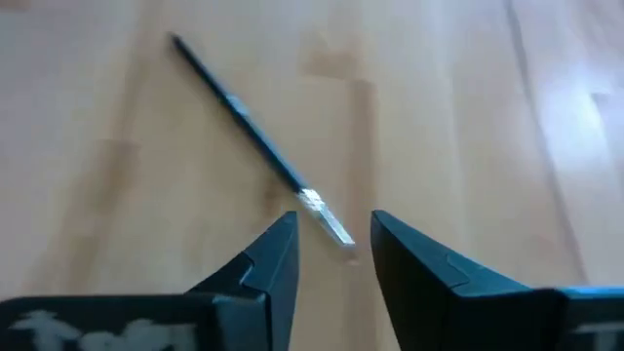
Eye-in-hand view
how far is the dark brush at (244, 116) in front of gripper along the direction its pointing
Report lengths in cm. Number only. 5.5
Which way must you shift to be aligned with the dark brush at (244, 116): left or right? left
